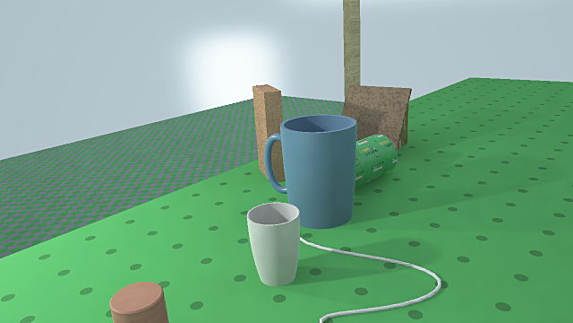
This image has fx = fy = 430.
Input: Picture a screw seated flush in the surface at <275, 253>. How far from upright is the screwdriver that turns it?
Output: 85 degrees
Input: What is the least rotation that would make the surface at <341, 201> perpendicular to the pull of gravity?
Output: 86 degrees
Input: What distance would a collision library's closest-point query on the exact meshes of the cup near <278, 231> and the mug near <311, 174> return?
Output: 3.1in
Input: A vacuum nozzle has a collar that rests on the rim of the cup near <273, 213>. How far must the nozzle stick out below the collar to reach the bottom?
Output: 2.6in
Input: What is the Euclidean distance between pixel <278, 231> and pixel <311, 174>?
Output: 5.0in
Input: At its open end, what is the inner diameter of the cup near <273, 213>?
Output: 2.0in
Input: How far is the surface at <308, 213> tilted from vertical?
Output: 4 degrees
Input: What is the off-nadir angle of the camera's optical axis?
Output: 71 degrees
